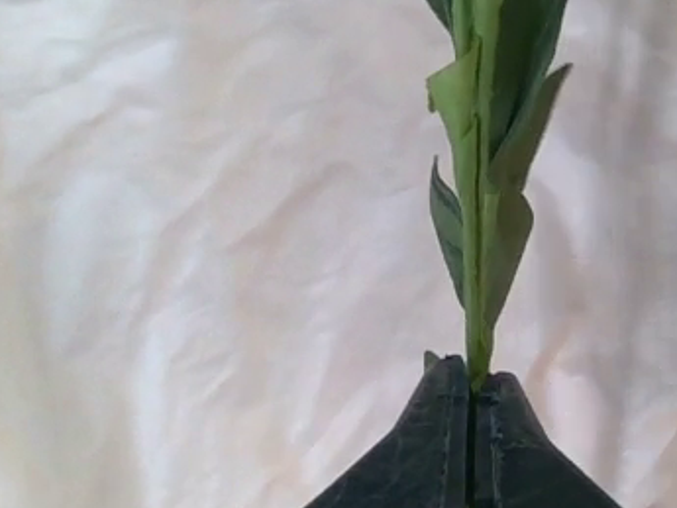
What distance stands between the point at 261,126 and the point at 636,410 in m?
0.138

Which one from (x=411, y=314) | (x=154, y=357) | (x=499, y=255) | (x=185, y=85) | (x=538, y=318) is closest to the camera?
(x=499, y=255)

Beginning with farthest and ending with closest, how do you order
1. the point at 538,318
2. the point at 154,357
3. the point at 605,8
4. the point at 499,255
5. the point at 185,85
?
the point at 154,357 > the point at 185,85 > the point at 538,318 > the point at 605,8 > the point at 499,255

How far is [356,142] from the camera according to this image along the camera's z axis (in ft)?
0.804

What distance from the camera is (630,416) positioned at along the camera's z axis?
0.667ft

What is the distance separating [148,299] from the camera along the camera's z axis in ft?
0.991

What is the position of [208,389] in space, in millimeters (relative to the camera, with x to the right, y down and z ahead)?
(-42, 45, 294)

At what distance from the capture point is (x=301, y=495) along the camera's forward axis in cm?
27.8

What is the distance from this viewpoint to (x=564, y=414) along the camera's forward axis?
21.5cm

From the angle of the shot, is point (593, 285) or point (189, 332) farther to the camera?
point (189, 332)

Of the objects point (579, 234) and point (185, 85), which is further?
point (185, 85)

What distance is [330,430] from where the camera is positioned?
266 mm

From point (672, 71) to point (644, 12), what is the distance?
0.015 m

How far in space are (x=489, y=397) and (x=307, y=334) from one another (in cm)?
14.6

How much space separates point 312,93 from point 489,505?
0.183m

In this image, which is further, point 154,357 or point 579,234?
point 154,357

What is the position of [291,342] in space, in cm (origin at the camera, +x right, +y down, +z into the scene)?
(-1.3, 2.8, 27.0)

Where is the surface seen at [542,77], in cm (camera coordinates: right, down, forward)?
(2.9, -2.5, 12.0)

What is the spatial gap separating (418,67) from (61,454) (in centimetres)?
21.5

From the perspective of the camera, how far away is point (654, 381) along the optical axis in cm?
19.8

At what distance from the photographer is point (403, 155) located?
0.771 feet

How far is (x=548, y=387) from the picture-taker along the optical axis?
21.6 cm

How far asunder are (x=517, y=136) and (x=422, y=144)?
0.361ft
